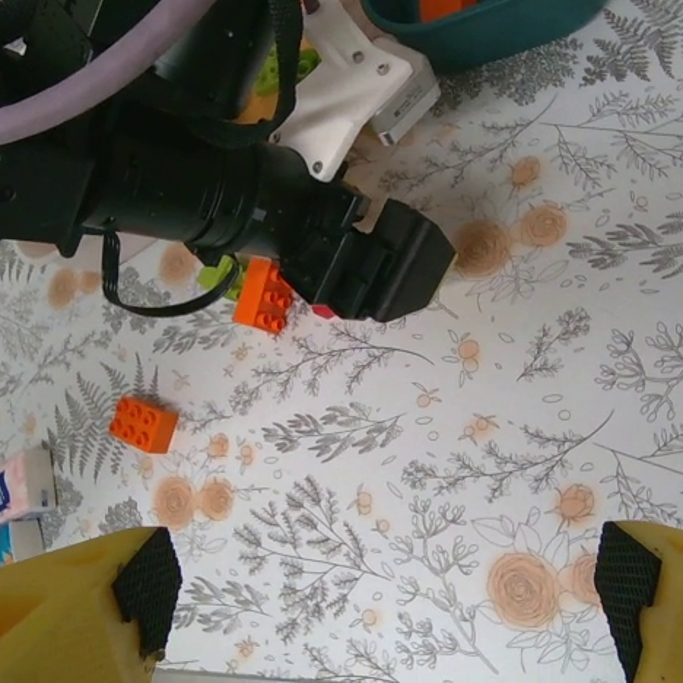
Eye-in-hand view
Operator: How much jaw opening does the orange lego at <145, 426> require? Round it. Write numbers in words.
Robot: three centimetres
Operator: Estimate depth: the orange lego at <145, 426>. Round it. Write numbers in words.
Robot: forty-three centimetres
